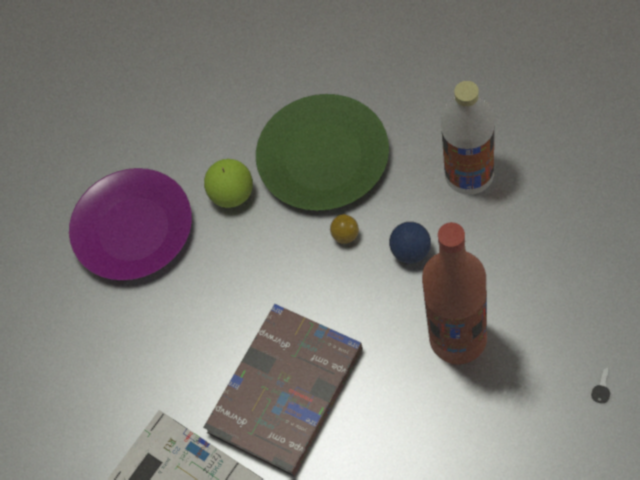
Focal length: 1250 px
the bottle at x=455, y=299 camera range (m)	1.45
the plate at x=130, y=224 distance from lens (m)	1.77
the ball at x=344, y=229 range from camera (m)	1.69
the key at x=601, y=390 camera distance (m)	1.58
